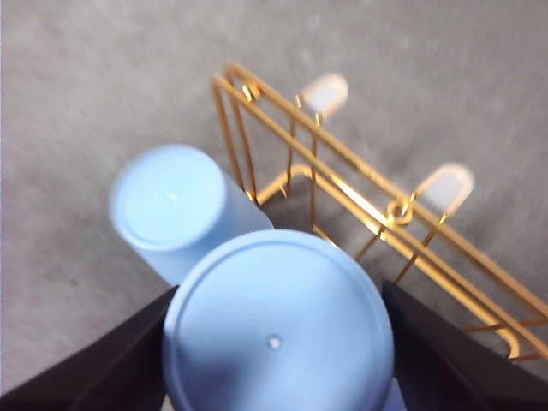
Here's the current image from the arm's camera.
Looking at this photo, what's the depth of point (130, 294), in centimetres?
approx. 31.8 centimetres
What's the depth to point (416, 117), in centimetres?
approx. 37.1 centimetres
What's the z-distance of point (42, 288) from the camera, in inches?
approx. 12.8 inches
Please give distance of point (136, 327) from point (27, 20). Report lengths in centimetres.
approx. 51.9 centimetres
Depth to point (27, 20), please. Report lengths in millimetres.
approx. 461 millimetres
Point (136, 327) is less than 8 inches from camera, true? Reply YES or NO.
YES
